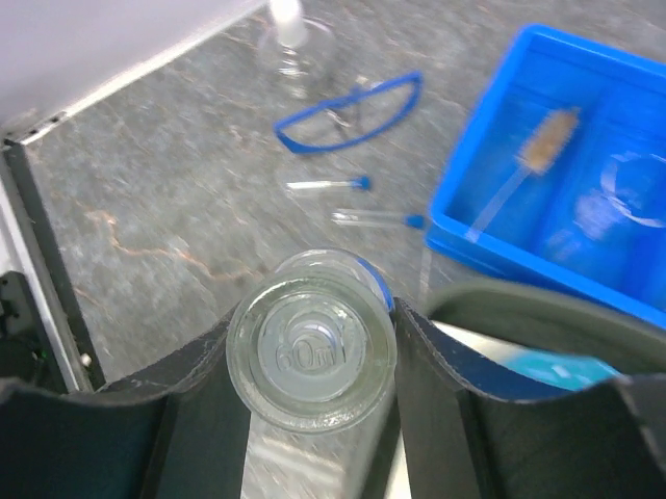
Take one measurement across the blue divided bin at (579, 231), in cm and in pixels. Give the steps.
Physical span ~ 20.2 cm
Edge pixels: (542, 286), (614, 49)
Span in the image = sqrt((614 - 542)**2 + (286 - 49)**2) = 248 px
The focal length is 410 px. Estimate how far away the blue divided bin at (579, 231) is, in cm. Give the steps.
Distance from the camera = focal length * physical span / span in the image = 410 * 20.2 / 248 = 33.4 cm
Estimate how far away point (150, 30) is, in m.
0.508
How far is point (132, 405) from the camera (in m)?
0.049
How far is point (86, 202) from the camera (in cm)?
44.2
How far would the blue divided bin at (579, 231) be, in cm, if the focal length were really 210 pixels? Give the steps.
Distance from the camera = focal length * physical span / span in the image = 210 * 20.2 / 248 = 17.1 cm
